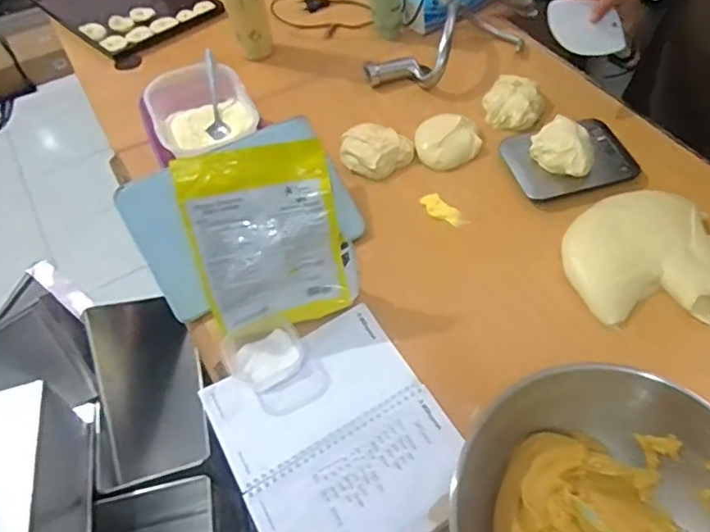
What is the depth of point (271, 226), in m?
0.63
